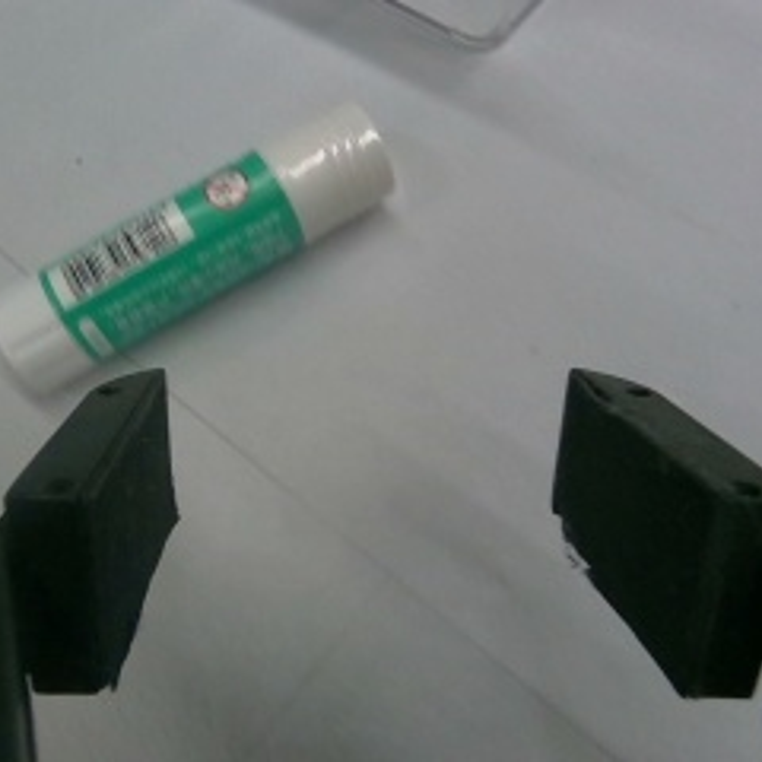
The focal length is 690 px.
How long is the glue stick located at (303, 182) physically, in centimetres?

9.6 cm

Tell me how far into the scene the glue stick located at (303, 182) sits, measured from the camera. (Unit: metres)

0.154 m

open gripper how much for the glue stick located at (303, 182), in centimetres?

2.3 cm

